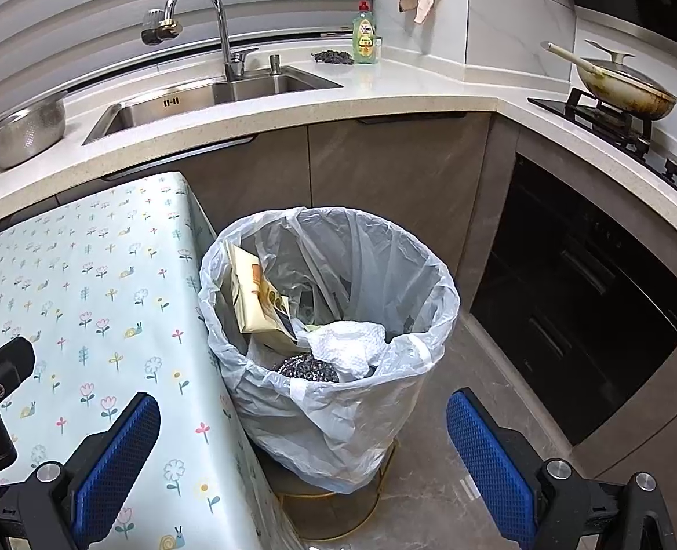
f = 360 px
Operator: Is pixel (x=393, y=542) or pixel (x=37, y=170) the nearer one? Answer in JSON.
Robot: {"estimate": "pixel (x=37, y=170)"}
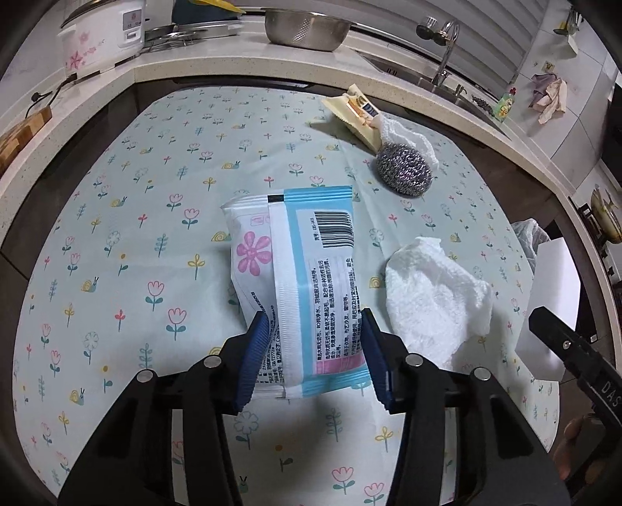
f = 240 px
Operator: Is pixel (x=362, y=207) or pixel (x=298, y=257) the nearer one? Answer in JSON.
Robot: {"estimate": "pixel (x=298, y=257)"}
